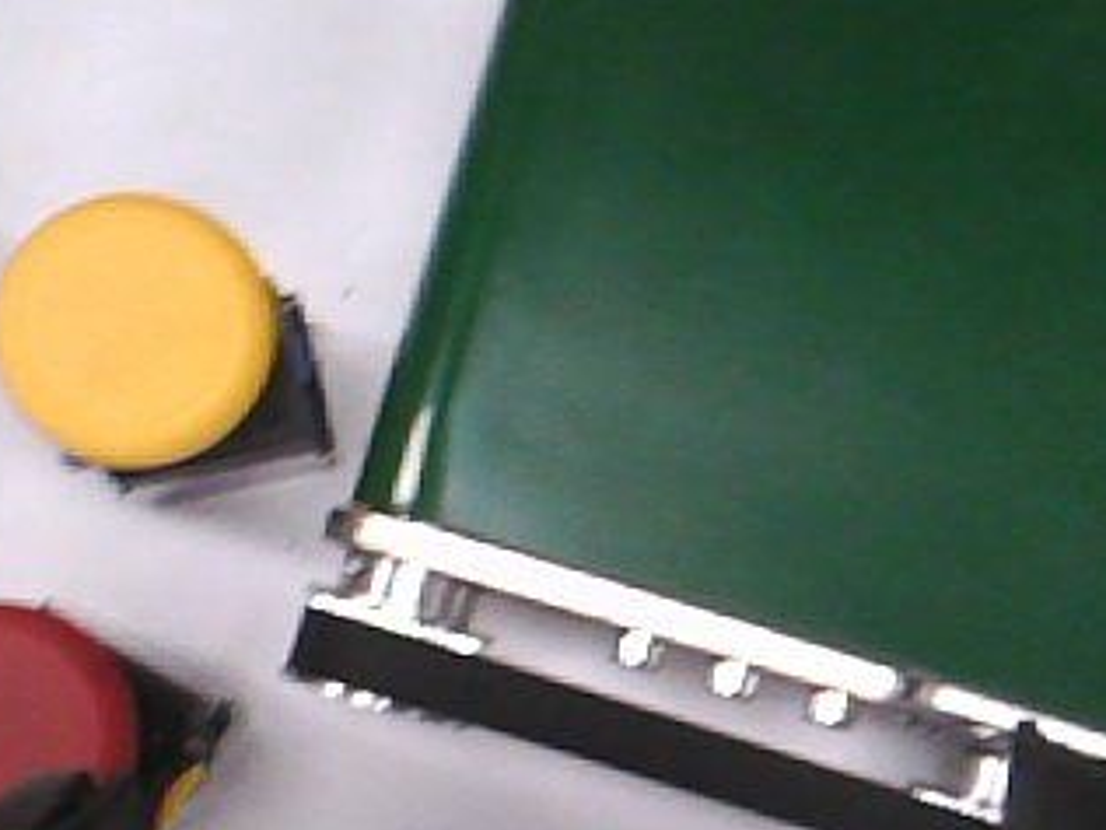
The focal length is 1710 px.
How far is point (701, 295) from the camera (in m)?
0.239
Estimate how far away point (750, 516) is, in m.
0.235
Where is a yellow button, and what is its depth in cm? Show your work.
Pixel: (138, 330)
Opposite edges: (35, 231), (232, 429)
Span in pixels = sqrt((232 - 35)^2 + (429 - 231)^2) = 279 px
Physical span: about 3.8 cm
Distance = focal length * physical span / span in pixels = 1710 * 3.8 / 279 = 23.3 cm
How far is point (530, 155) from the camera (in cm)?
24.2
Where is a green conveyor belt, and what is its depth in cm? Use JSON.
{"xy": [1065, 225], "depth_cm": 24.1}
